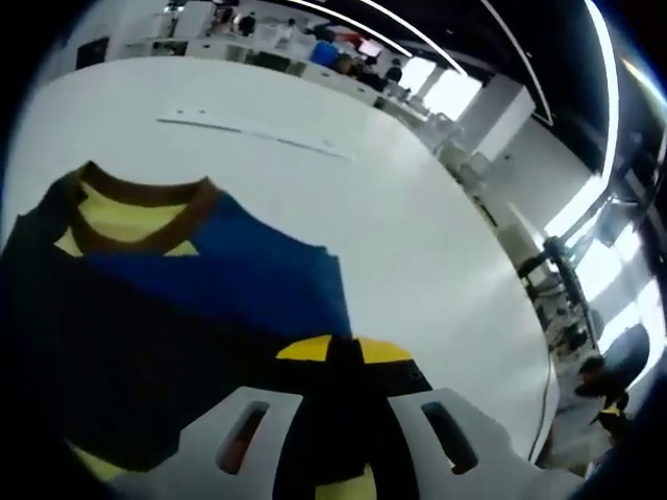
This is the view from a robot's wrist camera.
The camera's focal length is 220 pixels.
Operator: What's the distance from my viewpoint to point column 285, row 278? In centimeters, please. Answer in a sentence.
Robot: In camera coordinates, point column 285, row 278 has a depth of 14.0 centimeters.
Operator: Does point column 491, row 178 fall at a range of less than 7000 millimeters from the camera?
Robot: yep
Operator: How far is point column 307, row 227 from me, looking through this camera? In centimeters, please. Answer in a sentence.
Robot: The depth of point column 307, row 227 is 18.8 centimeters.
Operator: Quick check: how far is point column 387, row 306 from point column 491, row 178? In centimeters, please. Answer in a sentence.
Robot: The real-world distance between point column 387, row 306 and point column 491, row 178 is approximately 529.2 centimeters.
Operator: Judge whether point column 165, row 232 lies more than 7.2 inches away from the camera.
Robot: nope
